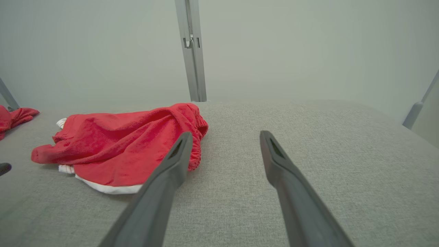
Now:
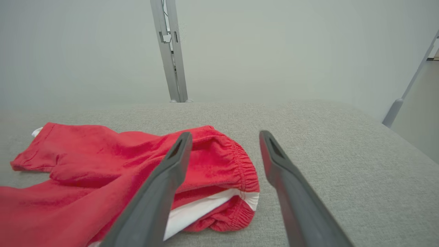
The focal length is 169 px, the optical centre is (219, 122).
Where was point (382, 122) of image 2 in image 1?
[403, 123]
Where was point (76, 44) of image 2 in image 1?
[108, 49]
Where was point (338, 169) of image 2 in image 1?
[354, 159]
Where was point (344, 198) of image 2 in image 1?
[360, 183]
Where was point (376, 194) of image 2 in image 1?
[391, 181]
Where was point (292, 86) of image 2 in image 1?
[308, 88]
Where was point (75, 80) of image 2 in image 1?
[105, 82]
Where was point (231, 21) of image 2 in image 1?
[250, 27]
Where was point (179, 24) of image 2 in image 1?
[201, 31]
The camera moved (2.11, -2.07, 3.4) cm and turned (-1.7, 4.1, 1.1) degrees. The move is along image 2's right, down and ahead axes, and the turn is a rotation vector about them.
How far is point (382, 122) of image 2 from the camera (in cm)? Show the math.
In image 1: (403, 123)
Lens distortion: too large to triangulate
Depth ≈ 79.2 cm
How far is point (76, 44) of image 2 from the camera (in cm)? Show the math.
In image 1: (108, 49)
Lens distortion: too large to triangulate
Depth ≈ 61.3 cm
